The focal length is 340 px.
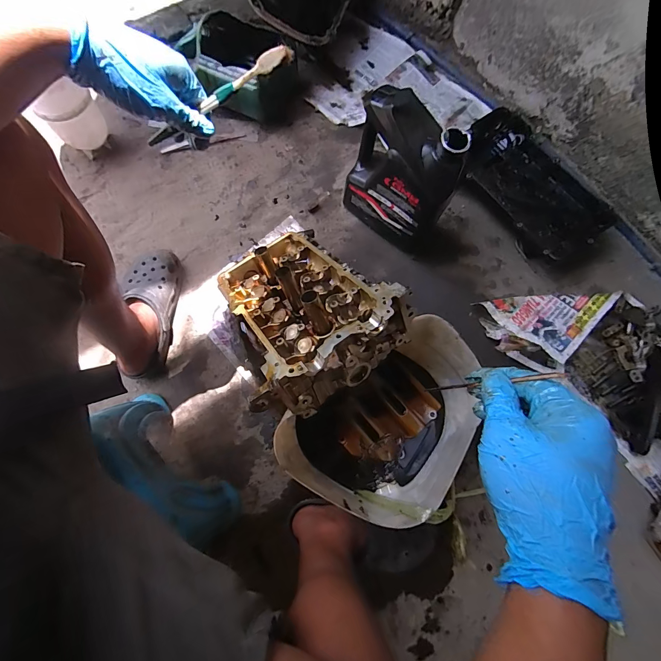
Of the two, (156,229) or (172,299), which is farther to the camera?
(156,229)

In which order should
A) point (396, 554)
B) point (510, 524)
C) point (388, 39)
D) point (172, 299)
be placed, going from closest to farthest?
point (510, 524) → point (396, 554) → point (172, 299) → point (388, 39)

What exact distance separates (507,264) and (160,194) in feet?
2.72

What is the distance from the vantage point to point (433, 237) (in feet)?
2.61

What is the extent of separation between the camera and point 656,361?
2.365 ft

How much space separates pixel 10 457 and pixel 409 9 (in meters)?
1.22

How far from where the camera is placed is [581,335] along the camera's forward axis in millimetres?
700

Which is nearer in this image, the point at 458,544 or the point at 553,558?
the point at 553,558

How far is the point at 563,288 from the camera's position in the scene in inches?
30.62

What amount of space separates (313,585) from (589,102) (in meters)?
1.02

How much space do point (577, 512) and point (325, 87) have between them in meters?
1.03

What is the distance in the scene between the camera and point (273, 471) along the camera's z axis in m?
0.66

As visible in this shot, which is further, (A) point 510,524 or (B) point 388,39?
(B) point 388,39

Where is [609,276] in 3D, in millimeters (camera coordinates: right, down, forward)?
(652, -127, 794)

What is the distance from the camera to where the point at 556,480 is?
0.18 meters

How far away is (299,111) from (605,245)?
81.6 cm

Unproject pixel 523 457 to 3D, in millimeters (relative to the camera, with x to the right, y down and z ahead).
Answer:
(111, 73, 195)

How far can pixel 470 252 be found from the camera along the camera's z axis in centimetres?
79.7

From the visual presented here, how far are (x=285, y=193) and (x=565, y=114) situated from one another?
66.5 centimetres

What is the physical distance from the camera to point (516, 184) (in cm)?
77.5

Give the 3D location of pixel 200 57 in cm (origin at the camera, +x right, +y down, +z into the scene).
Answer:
(-29.6, -62.3, 77.4)

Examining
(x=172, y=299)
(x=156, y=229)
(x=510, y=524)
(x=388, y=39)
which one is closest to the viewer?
(x=510, y=524)

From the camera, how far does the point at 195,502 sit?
51.0cm
